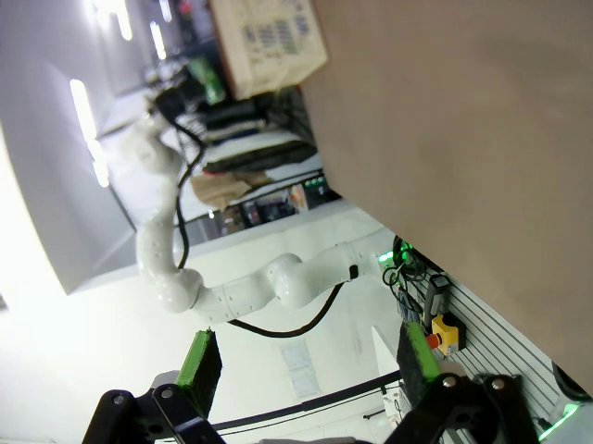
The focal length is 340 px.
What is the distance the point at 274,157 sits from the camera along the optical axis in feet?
5.150

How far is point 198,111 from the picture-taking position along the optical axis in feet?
5.175

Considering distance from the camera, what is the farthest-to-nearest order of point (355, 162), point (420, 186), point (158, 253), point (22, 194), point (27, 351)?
point (27, 351) → point (22, 194) → point (158, 253) → point (355, 162) → point (420, 186)

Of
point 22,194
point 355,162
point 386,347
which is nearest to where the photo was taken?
point 355,162

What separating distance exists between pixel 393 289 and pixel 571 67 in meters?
0.791

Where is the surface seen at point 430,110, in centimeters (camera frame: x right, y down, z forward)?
(15.3, -13.5, 35.6)

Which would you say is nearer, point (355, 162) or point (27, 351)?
point (355, 162)

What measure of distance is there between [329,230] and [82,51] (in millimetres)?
2228

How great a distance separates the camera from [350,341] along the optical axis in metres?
1.735

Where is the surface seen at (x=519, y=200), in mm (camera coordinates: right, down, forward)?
(192, -25, 252)

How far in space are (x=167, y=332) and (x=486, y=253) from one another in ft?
5.769

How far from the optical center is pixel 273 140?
5.192 ft

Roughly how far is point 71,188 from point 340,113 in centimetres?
204.1

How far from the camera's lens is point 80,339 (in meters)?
1.723

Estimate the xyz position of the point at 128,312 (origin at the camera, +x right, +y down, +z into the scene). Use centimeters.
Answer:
(-92.5, 46.0, 169.4)

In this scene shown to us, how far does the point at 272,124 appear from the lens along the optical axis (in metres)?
1.585

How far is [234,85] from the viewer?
65.4 centimetres

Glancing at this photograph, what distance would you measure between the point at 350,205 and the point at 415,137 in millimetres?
1280

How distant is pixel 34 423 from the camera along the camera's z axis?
187.6 cm

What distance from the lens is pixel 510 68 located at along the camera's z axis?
208 millimetres

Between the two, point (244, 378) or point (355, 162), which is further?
point (244, 378)

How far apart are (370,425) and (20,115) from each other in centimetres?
312.8
